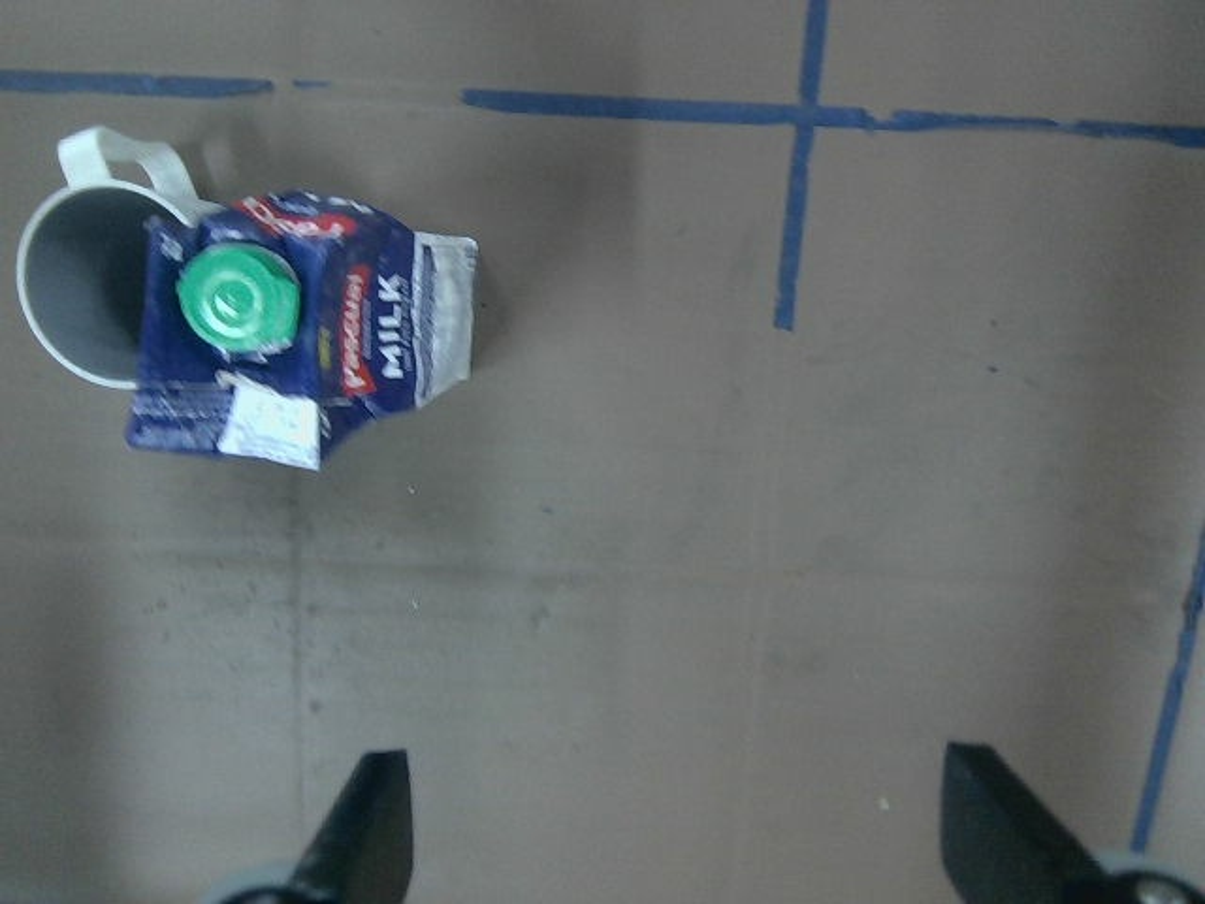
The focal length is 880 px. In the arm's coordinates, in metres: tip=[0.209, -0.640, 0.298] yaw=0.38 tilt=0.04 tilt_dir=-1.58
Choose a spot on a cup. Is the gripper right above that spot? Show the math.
Cup: at (81, 253)
Spot straight below the gripper: (639, 476)
Offset right in the picture ≈ -0.240 m
Offset up in the picture ≈ 0.116 m
Picture right, in the arm's axes = (cos(yaw), sin(yaw)) = (cos(0.38), sin(0.38)) = (0.929, 0.371)
Picture up, in the arm's axes = (-sin(yaw), cos(yaw)) = (-0.371, 0.929)
Move = offset right * picture right + offset up * picture up = -0.240 * (0.929, 0.371) + 0.116 * (-0.371, 0.929) = (-0.266, 0.019) m
New position = tip + move = (0.209, -0.640) + (-0.266, 0.019) = (-0.057, -0.621) m
Length of the move = sqrt((-0.266)^2 + 0.019^2) = 0.267 m
Lined up (within 0.02 m)? 0.267 >= 0.02, so no
